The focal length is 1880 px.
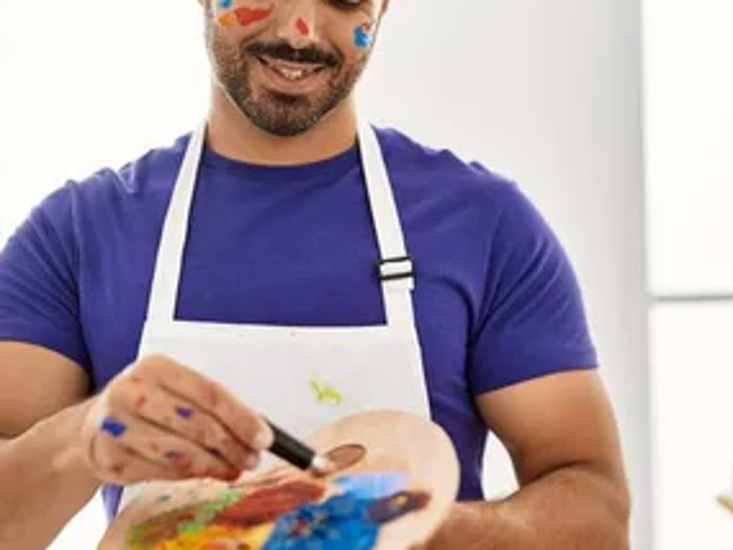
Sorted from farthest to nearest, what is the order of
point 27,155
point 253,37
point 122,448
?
point 27,155 > point 253,37 > point 122,448

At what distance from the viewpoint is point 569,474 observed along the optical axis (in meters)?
1.63

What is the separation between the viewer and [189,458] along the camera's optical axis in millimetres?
1366

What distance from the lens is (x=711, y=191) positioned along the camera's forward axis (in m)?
3.46

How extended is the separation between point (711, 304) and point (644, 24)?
0.53 meters

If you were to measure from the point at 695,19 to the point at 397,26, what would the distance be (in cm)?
59

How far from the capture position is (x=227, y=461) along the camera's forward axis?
4.52 ft

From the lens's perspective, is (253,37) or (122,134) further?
(122,134)

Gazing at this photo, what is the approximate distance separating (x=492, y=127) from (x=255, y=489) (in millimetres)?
1802

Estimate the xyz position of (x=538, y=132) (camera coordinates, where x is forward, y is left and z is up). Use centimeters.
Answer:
(330, -30, 25)

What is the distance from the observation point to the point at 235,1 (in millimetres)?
1642

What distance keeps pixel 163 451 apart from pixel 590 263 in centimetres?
206

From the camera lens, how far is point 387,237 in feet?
5.43

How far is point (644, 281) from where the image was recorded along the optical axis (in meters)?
3.35

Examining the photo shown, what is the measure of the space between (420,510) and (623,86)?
208cm

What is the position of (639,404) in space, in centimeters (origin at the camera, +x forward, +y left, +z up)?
(335, -49, -23)

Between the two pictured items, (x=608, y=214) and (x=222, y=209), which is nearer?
(x=222, y=209)

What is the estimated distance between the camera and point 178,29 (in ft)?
10.6

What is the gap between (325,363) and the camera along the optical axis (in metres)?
1.67

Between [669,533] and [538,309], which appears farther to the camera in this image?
[669,533]

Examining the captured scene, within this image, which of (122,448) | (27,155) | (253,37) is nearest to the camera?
(122,448)

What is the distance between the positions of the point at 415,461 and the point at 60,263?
42 centimetres

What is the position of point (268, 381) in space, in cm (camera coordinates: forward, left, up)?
(168, 9, -9)
